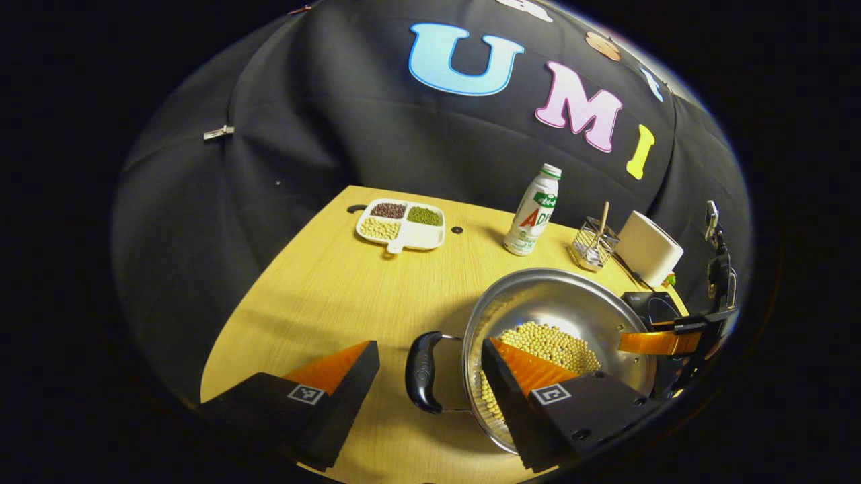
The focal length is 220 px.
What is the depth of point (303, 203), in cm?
55.0
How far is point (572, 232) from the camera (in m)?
0.579
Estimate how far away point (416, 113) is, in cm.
46.3
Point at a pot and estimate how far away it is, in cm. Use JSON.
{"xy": [551, 296], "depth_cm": 25.2}
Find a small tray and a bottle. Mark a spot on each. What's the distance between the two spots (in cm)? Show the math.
Small tray: pixel (420, 236), depth ≈ 37.1 cm
Bottle: pixel (533, 212), depth ≈ 35.3 cm
Difference in the image plane ≈ 21.0 cm
Depth difference = 37.1 − 35.3 = 1.8 cm
Straight-line distance = √(difference in the image plane² + depth difference²) = √(21.0² + 1.8²) = 21.1 cm
